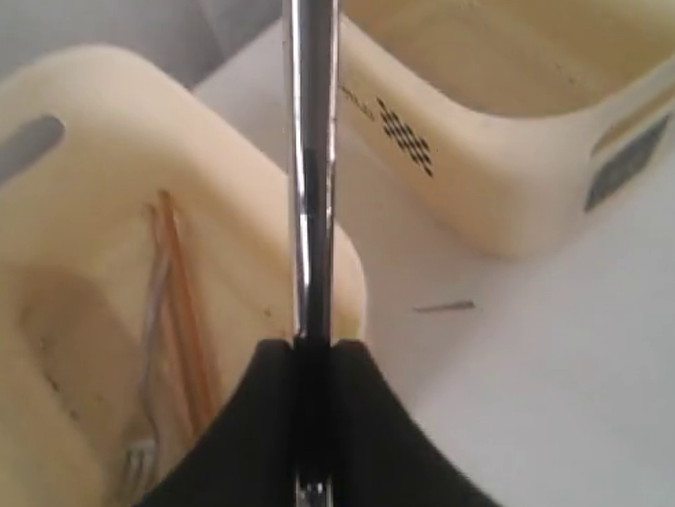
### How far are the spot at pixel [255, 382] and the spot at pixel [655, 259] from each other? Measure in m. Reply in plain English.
Straight line: 0.373 meters.

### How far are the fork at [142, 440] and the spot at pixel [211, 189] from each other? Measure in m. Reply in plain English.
Straight line: 0.153 meters.

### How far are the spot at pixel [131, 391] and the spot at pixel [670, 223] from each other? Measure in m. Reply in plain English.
Straight line: 0.343 meters.

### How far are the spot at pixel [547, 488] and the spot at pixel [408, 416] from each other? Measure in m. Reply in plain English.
Straight line: 0.300 meters.

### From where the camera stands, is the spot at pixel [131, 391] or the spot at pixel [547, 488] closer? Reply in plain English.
The spot at pixel [547, 488], it seems.

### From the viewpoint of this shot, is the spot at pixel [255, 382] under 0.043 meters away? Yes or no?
no

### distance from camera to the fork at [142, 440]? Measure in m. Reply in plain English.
0.404 meters from the camera.

